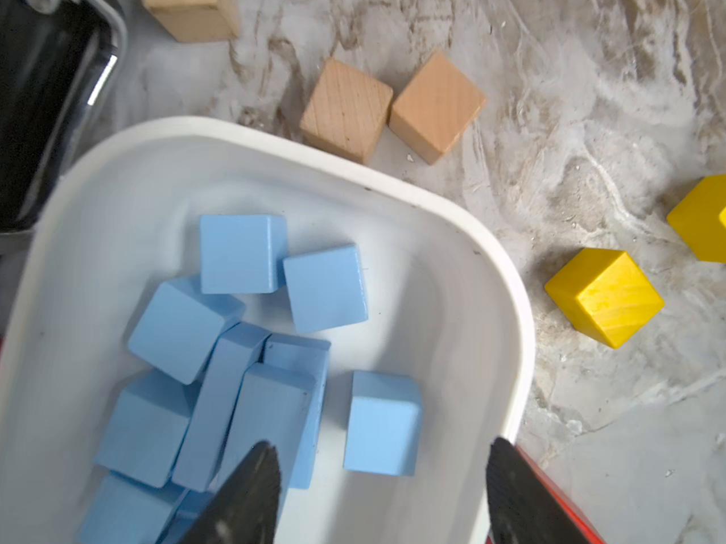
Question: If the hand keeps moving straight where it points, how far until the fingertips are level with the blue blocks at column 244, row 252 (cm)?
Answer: 7.2

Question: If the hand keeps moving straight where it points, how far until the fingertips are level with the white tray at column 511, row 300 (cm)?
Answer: 4.0

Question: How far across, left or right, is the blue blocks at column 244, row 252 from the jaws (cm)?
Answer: left 5.6

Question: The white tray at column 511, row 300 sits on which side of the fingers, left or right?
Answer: right

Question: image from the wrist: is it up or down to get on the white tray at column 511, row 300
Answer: up

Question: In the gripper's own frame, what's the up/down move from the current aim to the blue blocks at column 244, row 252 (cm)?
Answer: up 1.4

